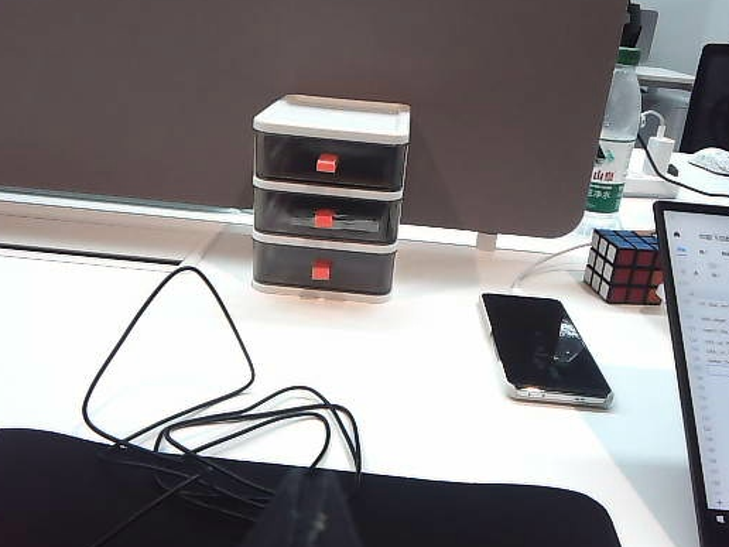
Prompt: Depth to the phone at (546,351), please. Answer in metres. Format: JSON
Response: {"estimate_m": 0.510}

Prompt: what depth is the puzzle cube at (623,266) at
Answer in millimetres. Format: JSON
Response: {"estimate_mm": 611}

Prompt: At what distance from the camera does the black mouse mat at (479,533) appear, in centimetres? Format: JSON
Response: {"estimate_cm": 33.9}

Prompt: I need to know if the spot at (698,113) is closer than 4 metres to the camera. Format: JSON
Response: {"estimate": true}

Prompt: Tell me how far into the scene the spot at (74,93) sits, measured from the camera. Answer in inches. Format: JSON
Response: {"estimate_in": 27.5}

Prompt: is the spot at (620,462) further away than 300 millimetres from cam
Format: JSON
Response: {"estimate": true}

